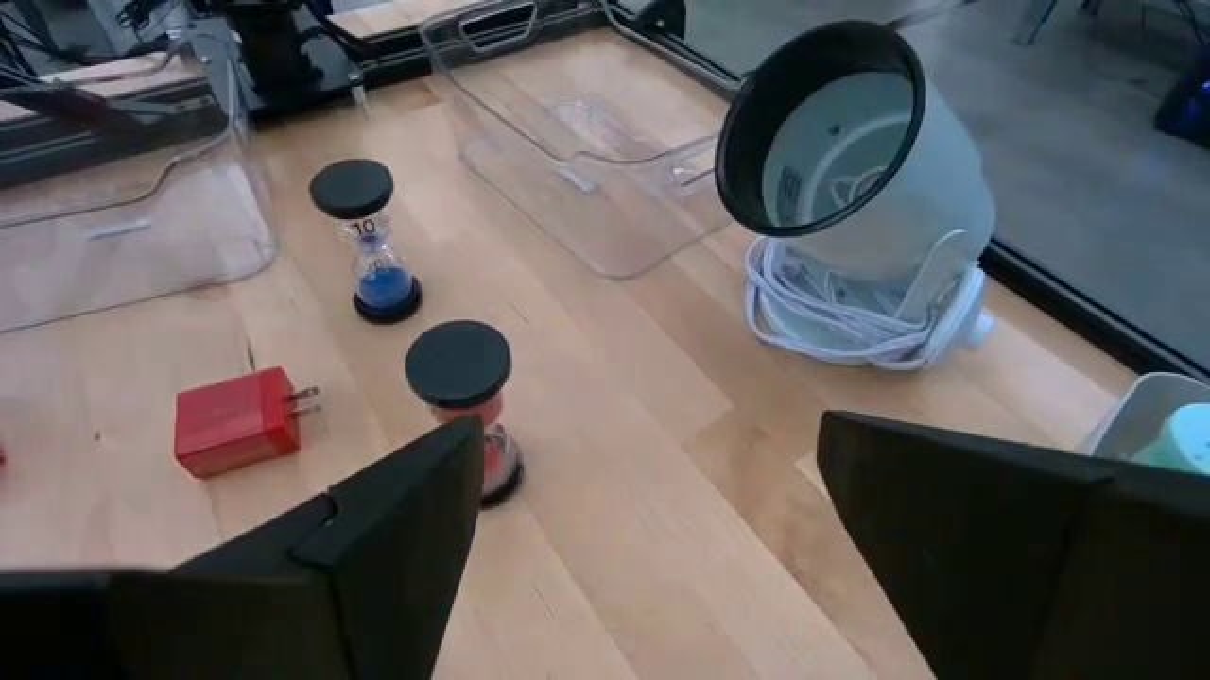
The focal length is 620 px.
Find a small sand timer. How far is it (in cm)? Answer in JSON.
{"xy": [350, 186], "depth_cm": 35.1}
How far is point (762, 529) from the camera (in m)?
0.33
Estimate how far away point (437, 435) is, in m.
0.10
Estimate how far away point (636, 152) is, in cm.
55.7
